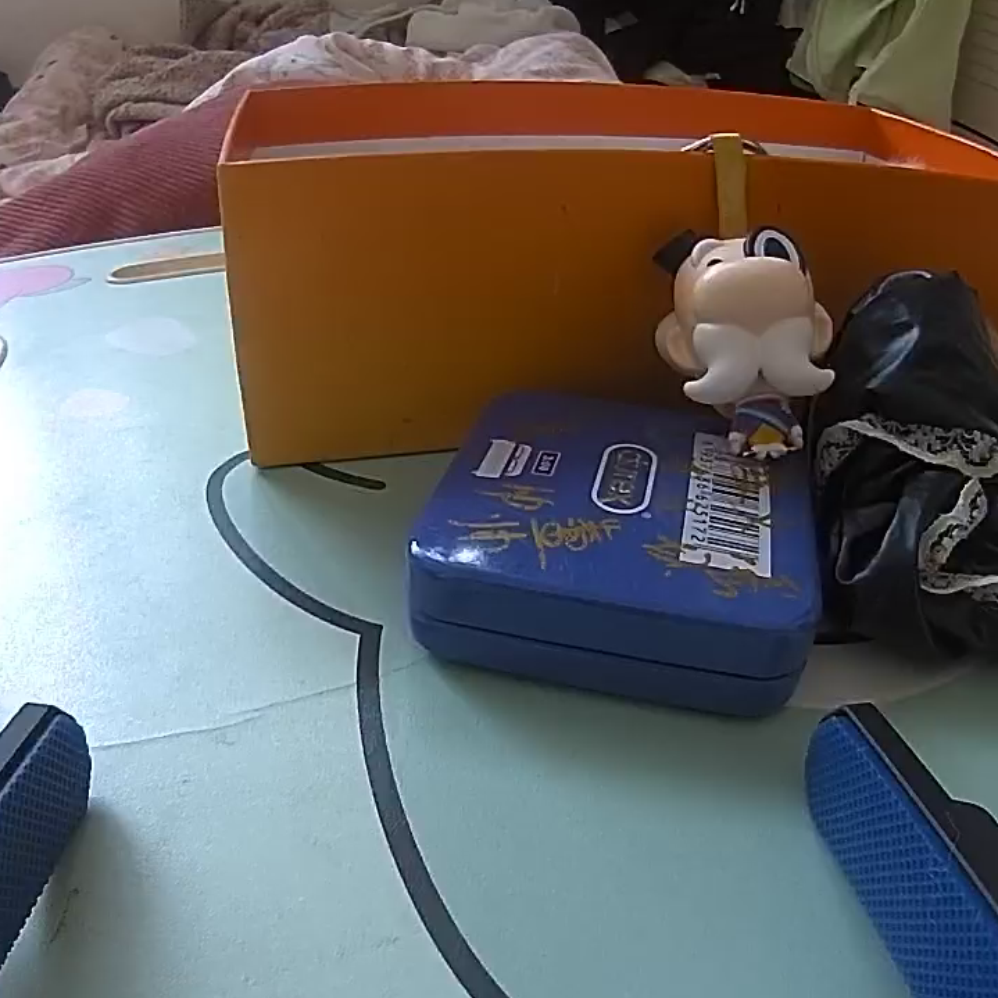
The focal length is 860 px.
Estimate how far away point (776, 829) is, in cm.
10.5
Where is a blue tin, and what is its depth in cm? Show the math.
Location: (597, 546)
Opposite edges: (425, 506), (817, 582)
Size in pixels = sqrt((817 - 425)**2 + (582 - 506)**2) = 399 px
Physical size ~ 6.2 cm
Depth = focal length * physical size / size in pixels = 860 * 6.2 / 399 = 13.4 cm
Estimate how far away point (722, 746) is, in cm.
11.8
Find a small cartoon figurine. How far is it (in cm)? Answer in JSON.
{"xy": [743, 326], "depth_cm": 13.7}
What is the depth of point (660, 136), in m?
0.28
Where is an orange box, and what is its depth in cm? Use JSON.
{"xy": [428, 251], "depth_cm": 16.6}
